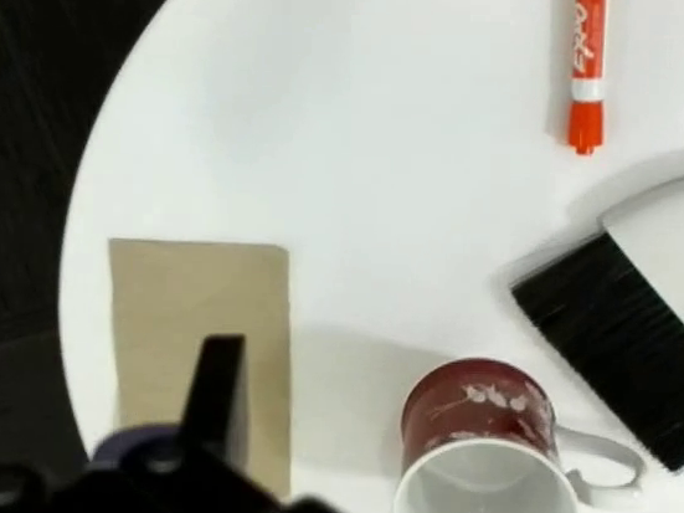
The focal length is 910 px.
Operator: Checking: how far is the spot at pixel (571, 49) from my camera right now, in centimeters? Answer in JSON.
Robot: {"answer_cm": 47.1}
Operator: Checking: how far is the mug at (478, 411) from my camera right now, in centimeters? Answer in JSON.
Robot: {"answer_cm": 46.8}
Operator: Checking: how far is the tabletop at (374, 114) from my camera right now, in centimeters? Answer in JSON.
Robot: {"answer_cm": 48.9}
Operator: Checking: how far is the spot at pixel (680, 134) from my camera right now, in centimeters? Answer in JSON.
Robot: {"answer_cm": 48.1}
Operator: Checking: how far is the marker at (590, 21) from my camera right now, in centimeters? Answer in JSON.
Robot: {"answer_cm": 45.3}
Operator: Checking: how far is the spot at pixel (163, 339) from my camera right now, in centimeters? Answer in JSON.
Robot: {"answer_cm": 54.1}
